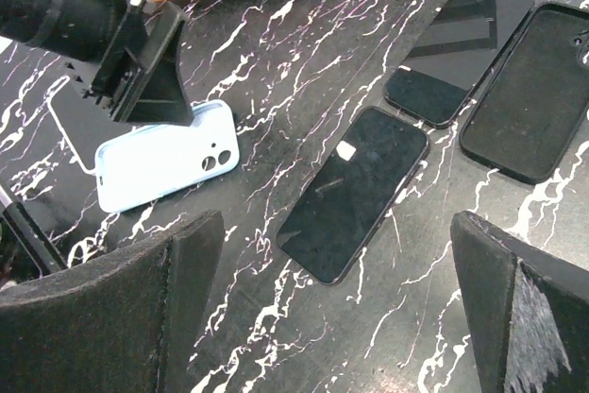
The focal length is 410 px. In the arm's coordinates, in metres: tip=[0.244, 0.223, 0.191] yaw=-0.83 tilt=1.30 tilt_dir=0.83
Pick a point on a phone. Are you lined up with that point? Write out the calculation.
Phone: pixel (329, 227)
Spot straight below the gripper: (418, 285)
Offset right in the image ≈ -0.068 m
Offset up in the image ≈ 0.050 m
Image right, in the arm's axes = (cos(yaw), sin(yaw)) = (cos(-0.83), sin(-0.83)) = (0.675, -0.738)
Image up, in the arm's axes = (-sin(yaw), cos(yaw)) = (0.738, 0.675)
Move = offset right × image right + offset up × image up = -0.068 × (0.675, -0.738) + 0.050 × (0.738, 0.675) = (-0.009, 0.084) m
New position = tip + move = (0.244, 0.223) + (-0.009, 0.084) = (0.235, 0.307) m
Distance to move = √((-0.009)² + 0.084²) = 0.084 m
Lined up (within 0.02 m)? 0.084 ≥ 0.02, so no
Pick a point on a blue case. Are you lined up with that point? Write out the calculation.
Blue case: pixel (159, 159)
Spot straight below the gripper: (418, 285)
Offset right in the image ≈ -0.255 m
Offset up in the image ≈ 0.139 m
Image right, in the arm's axes = (cos(yaw), sin(yaw)) = (cos(-0.83), sin(-0.83)) = (0.675, -0.738)
Image up, in the arm's axes = (-sin(yaw), cos(yaw)) = (0.738, 0.675)
Move = offset right × image right + offset up × image up = -0.255 × (0.675, -0.738) + 0.139 × (0.738, 0.675) = (-0.070, 0.282) m
New position = tip + move = (0.244, 0.223) + (-0.070, 0.282) = (0.174, 0.505) m
Distance to move = √((-0.070)² + 0.282²) = 0.291 m
Lined up (within 0.02 m)? 0.291 ≥ 0.02, so no
